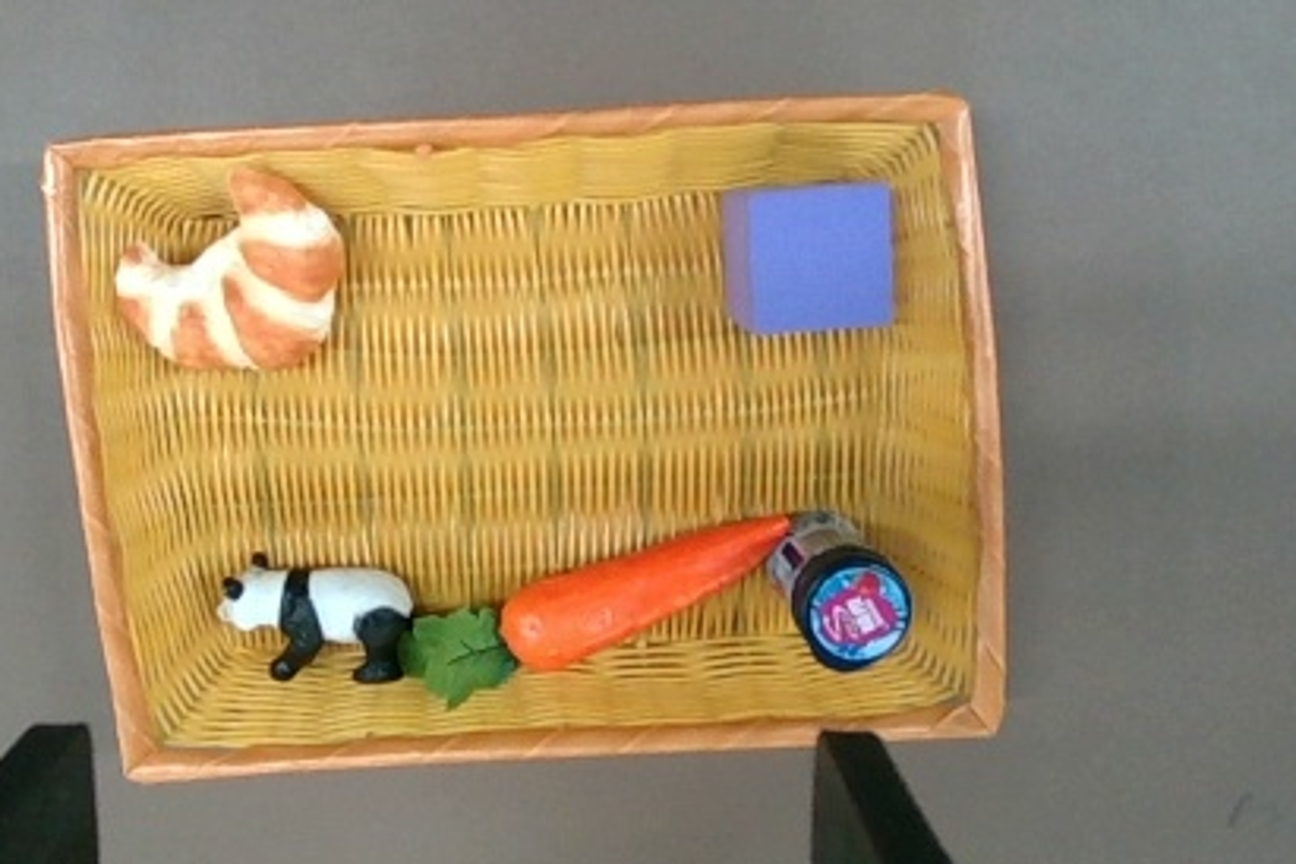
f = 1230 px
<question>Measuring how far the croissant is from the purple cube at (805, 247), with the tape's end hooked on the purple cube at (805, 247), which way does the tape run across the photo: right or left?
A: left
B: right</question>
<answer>A</answer>
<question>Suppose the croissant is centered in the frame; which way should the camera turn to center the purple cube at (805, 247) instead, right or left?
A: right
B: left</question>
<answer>A</answer>
